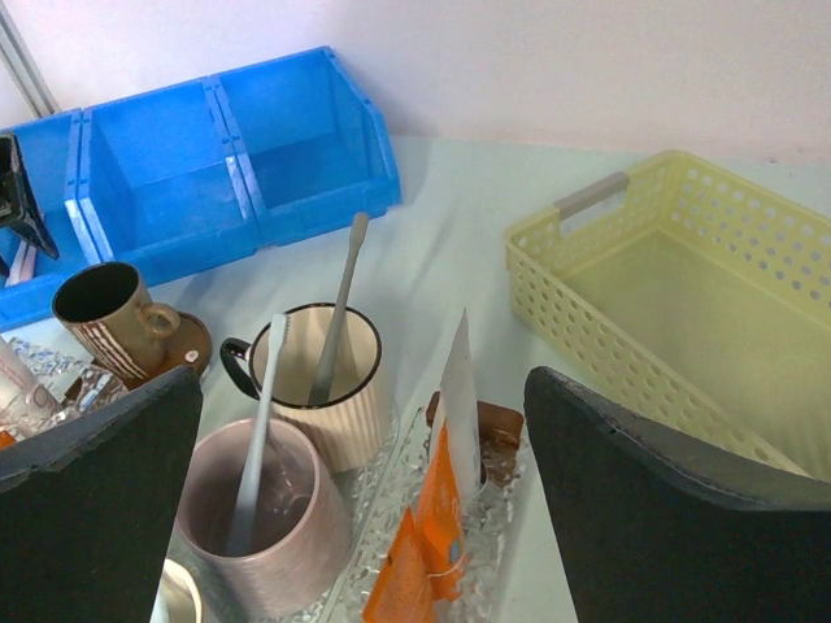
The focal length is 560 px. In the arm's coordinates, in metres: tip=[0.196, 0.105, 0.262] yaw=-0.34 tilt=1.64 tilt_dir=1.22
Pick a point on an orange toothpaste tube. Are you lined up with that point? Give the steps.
Orange toothpaste tube: at (417, 547)
Spot straight below the gripper: (400, 531)
Gap right in the image ~ 0.005 m
Gap up in the image ~ 0.001 m
Image right, in the arm's axes = (cos(yaw), sin(yaw)) = (cos(-0.34), sin(-0.34)) = (0.943, -0.333)
Image up, in the arm's axes = (-sin(yaw), cos(yaw)) = (0.333, 0.943)
Move = gap right * image right + gap up * image up = 0.005 * (0.943, -0.333) + 0.001 * (0.333, 0.943) = (0.005, -0.001) m
Target = tip + move = (0.196, 0.105) + (0.005, -0.001) = (0.201, 0.104) m
Distance to move = sqrt(0.005**2 + (-0.001)**2) = 0.005 m
Lined up (within 0.02 m)? 0.005 < 0.02, so yes
